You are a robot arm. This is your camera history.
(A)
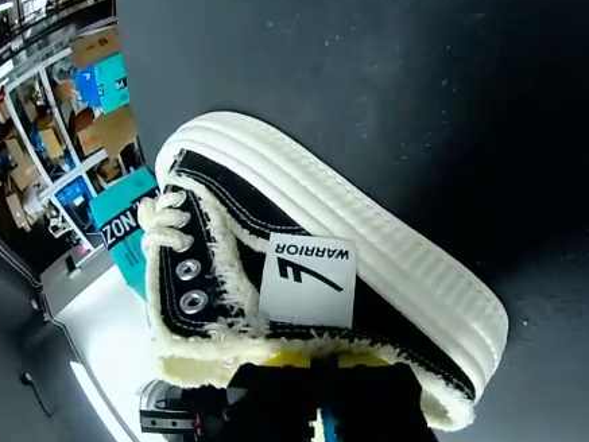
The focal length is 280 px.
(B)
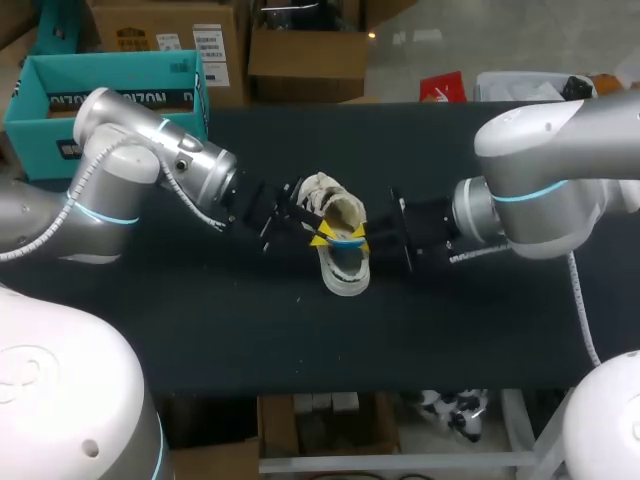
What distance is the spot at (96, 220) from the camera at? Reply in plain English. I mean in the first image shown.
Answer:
Approximately 43.1 centimetres.
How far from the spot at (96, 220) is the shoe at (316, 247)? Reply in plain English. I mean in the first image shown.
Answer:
Close to 49.5 centimetres.
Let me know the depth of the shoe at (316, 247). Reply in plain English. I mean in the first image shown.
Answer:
11.0 centimetres or so.
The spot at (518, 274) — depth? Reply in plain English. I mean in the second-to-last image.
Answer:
Around 8.3 centimetres.
